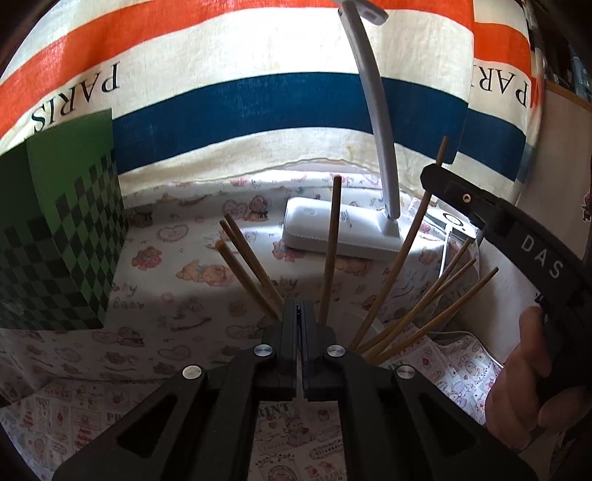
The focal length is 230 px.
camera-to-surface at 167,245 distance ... 7.6 in.
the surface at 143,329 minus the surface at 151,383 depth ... -1.8 in.
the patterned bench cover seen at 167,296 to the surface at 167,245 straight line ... 2.5 in.
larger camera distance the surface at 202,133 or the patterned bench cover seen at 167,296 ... The surface at 202,133.
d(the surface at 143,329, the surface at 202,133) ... 7.5 in.
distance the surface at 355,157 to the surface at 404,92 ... 3.9 in.
